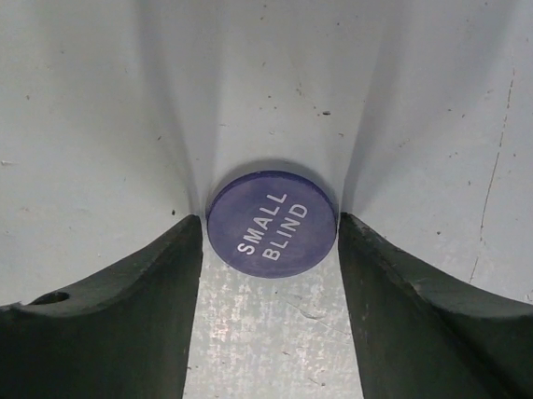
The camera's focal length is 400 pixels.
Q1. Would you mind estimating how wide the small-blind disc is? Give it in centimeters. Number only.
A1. 4.7

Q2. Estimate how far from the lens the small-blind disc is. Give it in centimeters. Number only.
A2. 14.6

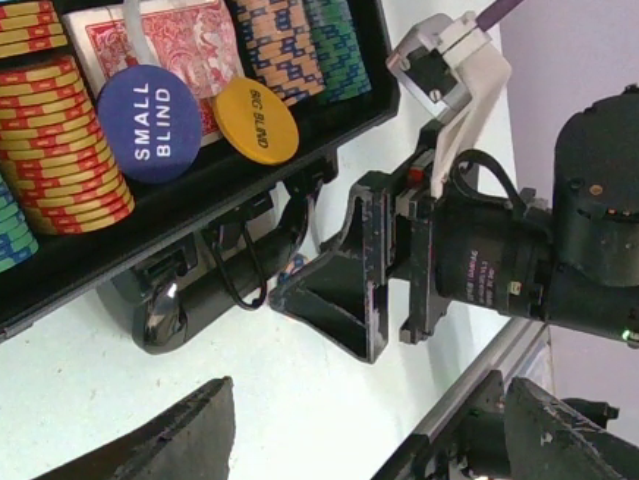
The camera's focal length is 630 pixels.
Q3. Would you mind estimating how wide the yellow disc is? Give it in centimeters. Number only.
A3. 4.5

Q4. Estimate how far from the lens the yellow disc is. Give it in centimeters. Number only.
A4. 30.8

